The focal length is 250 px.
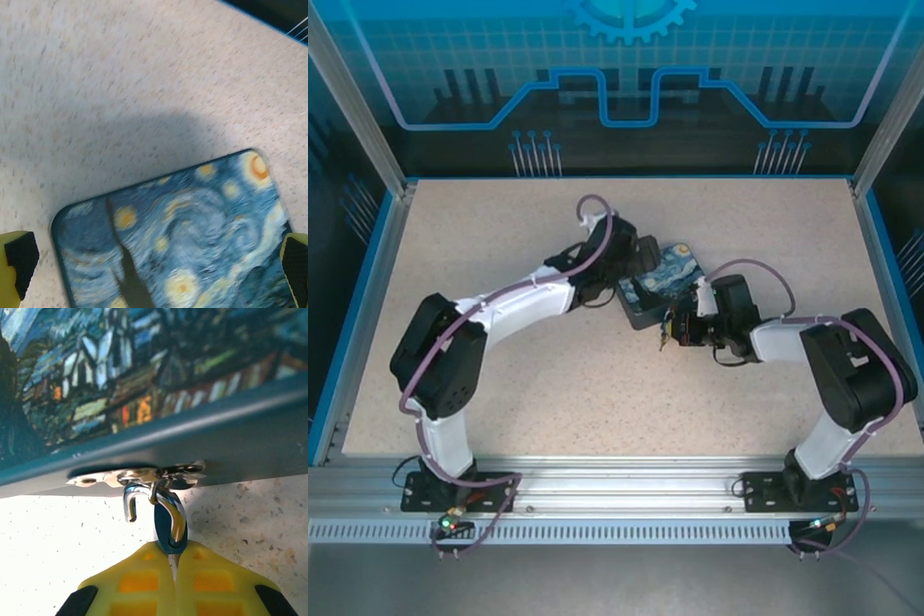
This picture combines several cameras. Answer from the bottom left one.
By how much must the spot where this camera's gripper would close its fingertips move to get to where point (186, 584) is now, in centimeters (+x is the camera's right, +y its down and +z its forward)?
(0.0, -0.4, -2.9)

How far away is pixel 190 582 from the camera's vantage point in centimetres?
6.4

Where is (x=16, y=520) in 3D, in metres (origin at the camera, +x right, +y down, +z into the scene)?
(-0.117, 0.050, 0.221)

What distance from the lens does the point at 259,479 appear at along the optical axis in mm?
95

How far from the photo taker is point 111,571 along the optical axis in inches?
2.80

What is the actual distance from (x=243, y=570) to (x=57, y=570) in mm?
144

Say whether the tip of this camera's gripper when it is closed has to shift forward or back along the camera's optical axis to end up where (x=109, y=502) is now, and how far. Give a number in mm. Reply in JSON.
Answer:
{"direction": "forward", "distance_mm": 56}

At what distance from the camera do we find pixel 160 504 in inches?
3.36

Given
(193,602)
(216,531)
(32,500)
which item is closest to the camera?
(193,602)

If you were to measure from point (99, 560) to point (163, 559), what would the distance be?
82 millimetres

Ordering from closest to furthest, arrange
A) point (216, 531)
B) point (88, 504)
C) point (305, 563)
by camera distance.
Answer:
point (305, 563), point (216, 531), point (88, 504)

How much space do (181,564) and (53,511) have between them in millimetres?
139

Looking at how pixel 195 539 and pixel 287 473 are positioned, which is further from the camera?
pixel 195 539

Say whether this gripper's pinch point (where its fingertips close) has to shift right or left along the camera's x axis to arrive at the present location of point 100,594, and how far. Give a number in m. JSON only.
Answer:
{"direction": "left", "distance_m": 0.021}

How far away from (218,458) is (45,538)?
169 mm

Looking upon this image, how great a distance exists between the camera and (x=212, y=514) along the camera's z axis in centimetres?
10.6

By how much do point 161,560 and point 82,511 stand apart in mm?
100

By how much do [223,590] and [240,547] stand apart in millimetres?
35

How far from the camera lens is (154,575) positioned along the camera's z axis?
0.069 meters

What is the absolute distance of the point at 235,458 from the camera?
0.060 meters

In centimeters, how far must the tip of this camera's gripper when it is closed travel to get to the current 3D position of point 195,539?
2.0

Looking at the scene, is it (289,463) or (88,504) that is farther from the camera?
(88,504)

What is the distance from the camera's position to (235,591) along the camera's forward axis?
2.32 inches

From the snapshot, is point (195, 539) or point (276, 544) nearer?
point (276, 544)

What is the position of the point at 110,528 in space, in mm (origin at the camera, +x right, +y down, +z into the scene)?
(-25, 38, 145)

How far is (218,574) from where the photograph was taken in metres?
0.069

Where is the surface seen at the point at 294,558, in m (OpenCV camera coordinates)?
(0.049, 0.033, 0.083)
